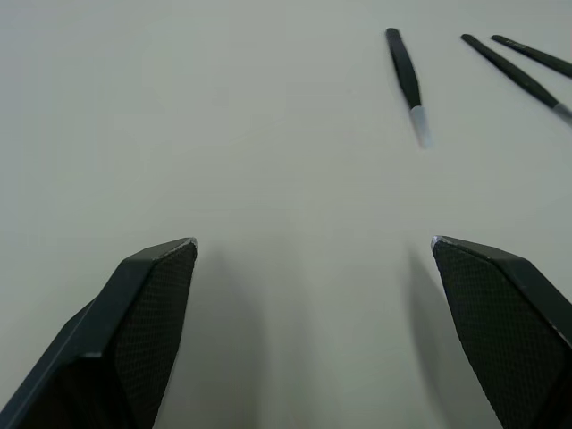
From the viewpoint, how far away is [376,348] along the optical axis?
96mm

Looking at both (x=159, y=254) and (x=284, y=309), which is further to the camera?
(x=284, y=309)

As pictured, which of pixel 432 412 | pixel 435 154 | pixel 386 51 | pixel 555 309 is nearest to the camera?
pixel 555 309

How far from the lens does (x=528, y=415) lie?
6.3 cm

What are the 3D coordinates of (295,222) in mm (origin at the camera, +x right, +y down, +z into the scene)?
(3, 3, 121)

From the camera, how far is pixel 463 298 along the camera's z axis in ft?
0.28

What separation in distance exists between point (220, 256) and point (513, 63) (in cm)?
21.1

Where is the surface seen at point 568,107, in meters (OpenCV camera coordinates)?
(0.145, -0.054, 0.177)

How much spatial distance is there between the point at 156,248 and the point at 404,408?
74mm

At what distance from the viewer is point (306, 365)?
9.4cm

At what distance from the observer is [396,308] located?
0.10 meters

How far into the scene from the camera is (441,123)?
160mm

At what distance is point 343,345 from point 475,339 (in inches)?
1.31

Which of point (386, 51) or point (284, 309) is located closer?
point (284, 309)

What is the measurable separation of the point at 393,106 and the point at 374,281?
9.6cm

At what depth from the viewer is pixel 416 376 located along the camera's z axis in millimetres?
92

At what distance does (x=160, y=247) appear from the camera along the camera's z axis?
8.8 centimetres

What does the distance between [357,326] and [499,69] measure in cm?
18.6

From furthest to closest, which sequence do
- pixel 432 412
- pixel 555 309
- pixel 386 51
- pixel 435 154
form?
1. pixel 386 51
2. pixel 435 154
3. pixel 432 412
4. pixel 555 309

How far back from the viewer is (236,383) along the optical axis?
0.294ft

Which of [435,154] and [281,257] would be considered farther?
[435,154]

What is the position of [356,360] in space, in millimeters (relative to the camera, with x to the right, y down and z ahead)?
(19, 40, 95)

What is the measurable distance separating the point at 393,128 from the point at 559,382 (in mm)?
120
